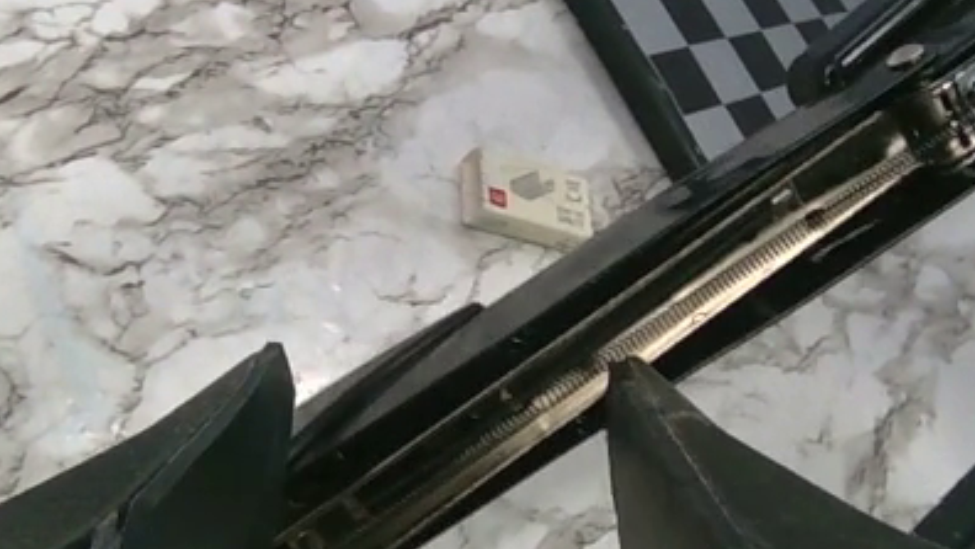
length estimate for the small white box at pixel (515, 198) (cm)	5.7
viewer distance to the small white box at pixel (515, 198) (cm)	39.0
